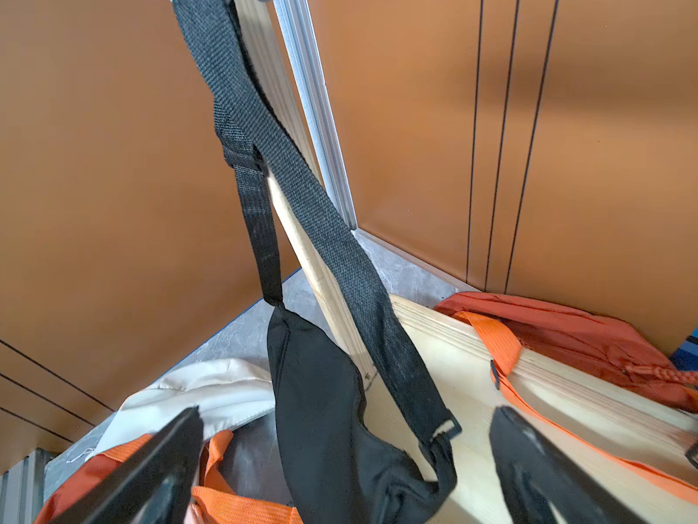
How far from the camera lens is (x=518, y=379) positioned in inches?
15.69

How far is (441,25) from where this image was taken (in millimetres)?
352

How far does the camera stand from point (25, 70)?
1.133 feet

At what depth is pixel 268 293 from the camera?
0.317 meters

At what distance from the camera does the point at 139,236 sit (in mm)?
493

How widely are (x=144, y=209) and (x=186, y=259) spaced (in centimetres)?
11.1

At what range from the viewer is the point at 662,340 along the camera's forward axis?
14.53 inches

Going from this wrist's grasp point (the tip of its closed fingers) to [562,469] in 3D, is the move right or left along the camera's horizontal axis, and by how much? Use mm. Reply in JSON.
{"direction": "right", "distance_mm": 49}

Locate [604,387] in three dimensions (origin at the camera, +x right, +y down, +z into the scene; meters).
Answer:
(0.289, 0.133, 0.337)

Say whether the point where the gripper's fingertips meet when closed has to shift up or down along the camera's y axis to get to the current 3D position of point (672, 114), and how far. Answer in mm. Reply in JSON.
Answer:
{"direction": "up", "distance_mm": 168}

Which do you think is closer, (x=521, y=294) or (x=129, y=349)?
(x=521, y=294)

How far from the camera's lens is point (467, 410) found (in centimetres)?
39.8

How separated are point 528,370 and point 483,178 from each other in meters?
0.250

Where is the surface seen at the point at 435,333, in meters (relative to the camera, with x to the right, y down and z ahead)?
(0.137, 0.106, 0.471)

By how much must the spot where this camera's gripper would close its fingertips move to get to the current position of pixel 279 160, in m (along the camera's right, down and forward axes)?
(-0.039, -0.102, 0.068)

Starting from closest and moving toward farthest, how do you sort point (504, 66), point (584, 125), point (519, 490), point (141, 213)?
point (519, 490) → point (584, 125) → point (504, 66) → point (141, 213)

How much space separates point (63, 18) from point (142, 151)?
158mm

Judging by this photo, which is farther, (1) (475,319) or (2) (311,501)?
(1) (475,319)

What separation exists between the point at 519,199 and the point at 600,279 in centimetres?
13.8

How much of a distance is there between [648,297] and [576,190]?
0.148 metres

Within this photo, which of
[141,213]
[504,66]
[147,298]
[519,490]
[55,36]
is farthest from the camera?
[147,298]

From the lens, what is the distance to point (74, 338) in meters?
0.488

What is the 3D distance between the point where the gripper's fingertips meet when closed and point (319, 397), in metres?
0.270

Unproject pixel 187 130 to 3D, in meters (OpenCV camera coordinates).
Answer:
(-0.268, -0.204, 0.480)

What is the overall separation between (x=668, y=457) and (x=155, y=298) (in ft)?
2.448

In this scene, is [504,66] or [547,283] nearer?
[504,66]

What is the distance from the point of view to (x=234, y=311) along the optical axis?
673 millimetres
